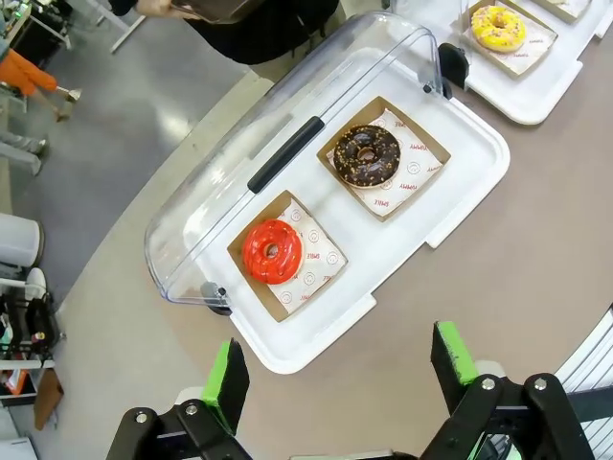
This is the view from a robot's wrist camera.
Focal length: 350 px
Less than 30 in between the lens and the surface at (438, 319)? yes
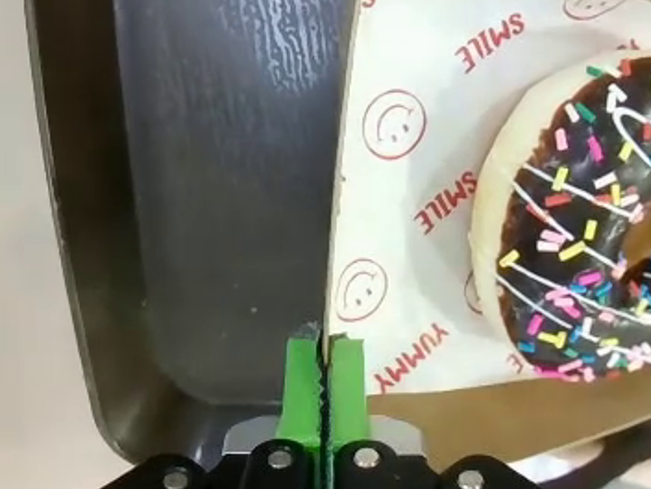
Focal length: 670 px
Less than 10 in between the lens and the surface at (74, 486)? no
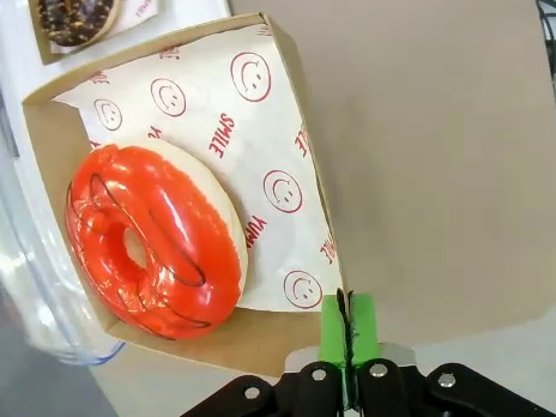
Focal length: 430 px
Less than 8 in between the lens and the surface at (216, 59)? yes
